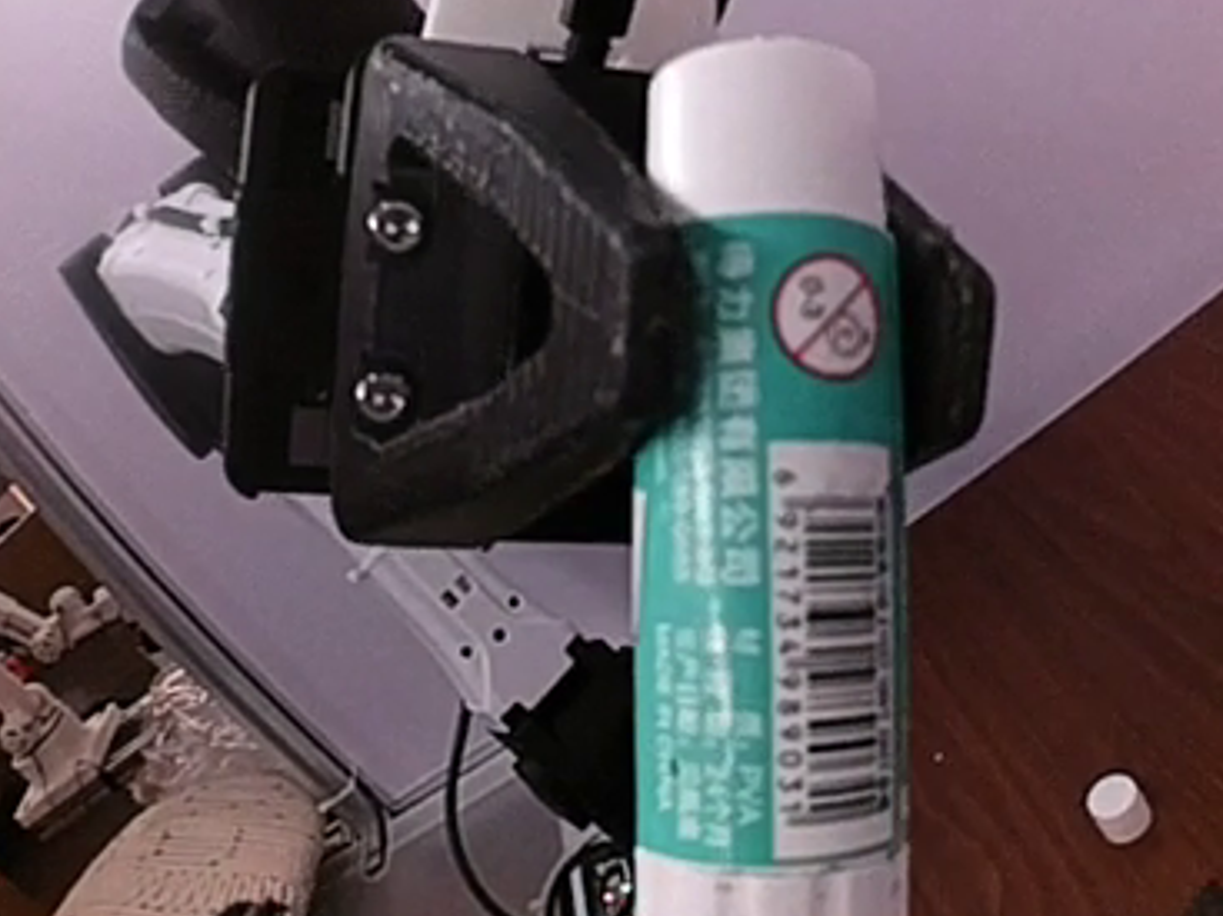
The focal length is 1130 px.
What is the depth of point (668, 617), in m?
0.09
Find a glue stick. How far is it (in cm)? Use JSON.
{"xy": [771, 554], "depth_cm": 8.3}
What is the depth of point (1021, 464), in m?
0.73
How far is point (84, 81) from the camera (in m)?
0.61
